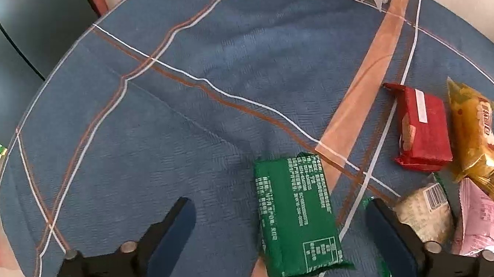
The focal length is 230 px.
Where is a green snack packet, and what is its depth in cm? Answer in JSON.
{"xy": [301, 245], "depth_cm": 11.3}
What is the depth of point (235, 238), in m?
0.133
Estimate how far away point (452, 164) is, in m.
0.148
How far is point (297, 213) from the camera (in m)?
0.119
